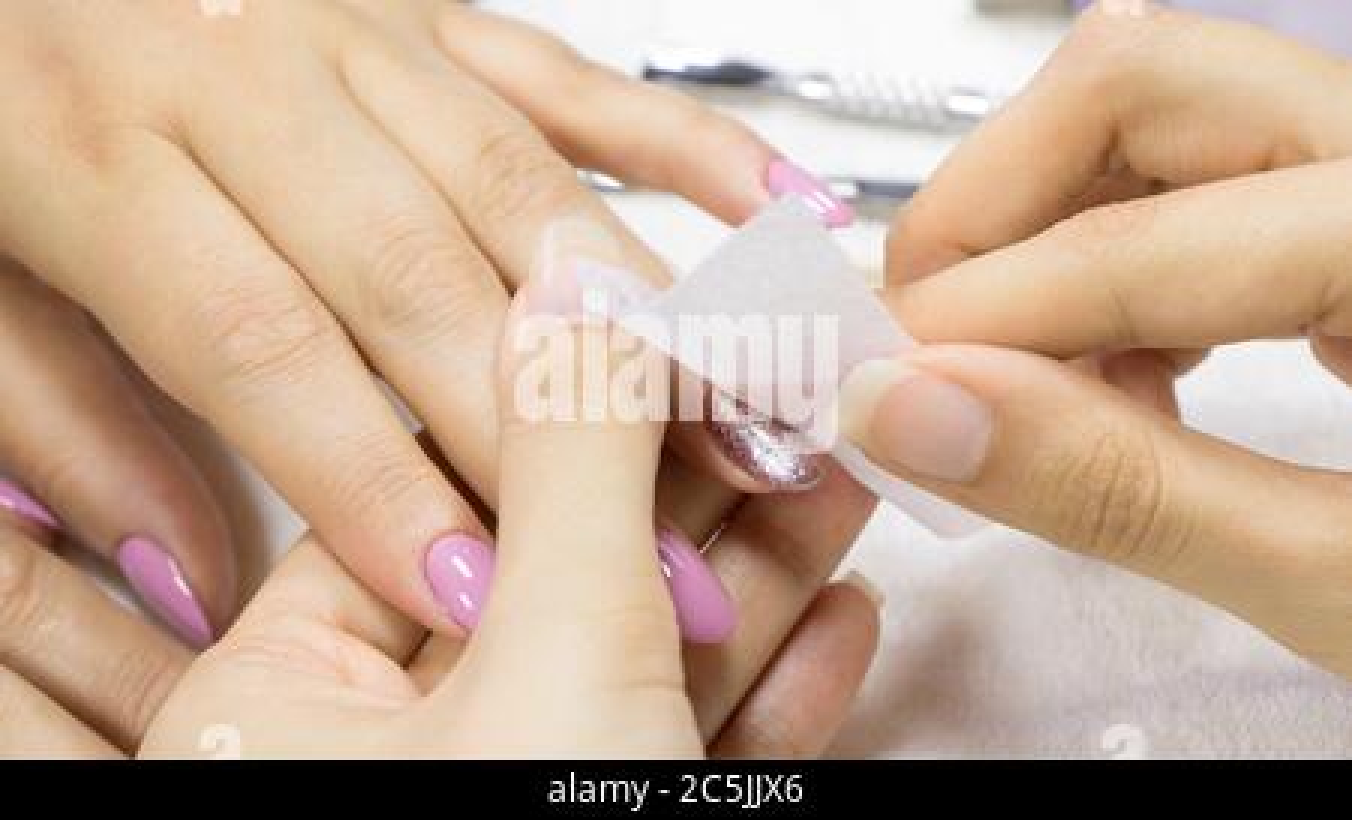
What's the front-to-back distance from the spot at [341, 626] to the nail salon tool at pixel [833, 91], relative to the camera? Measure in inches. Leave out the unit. 3.8
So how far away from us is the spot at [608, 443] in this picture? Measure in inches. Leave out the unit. 10.2
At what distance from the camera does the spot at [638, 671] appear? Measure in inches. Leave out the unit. 9.6
